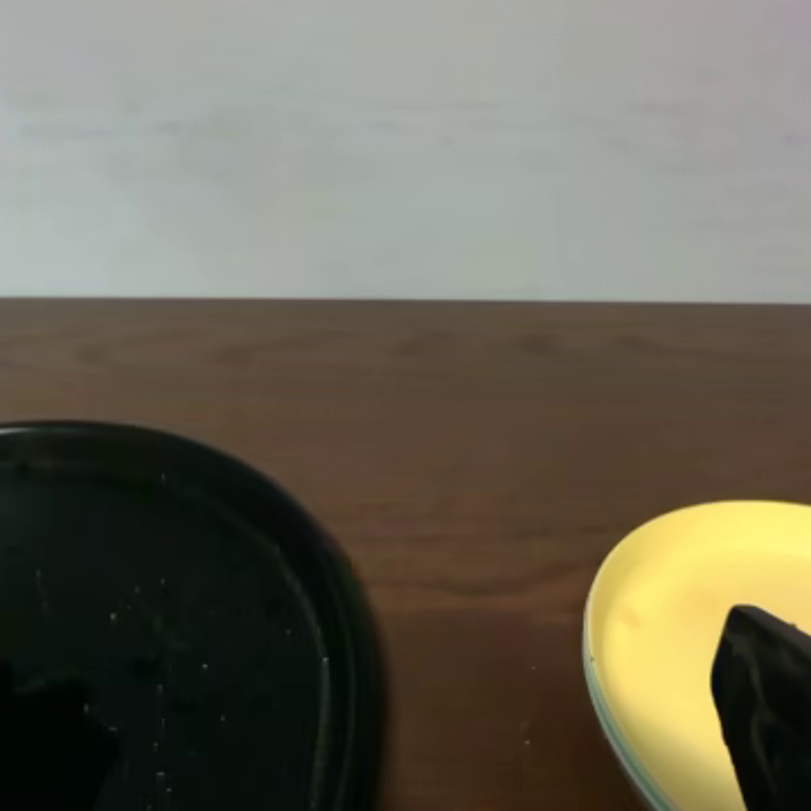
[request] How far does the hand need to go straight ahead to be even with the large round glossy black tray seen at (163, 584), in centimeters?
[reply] around 20.0 cm
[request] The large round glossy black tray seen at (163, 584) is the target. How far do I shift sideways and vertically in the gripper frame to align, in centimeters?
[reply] left: 8.5 cm and down: 14.5 cm
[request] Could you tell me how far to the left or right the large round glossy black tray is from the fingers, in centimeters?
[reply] left: 8.5 cm
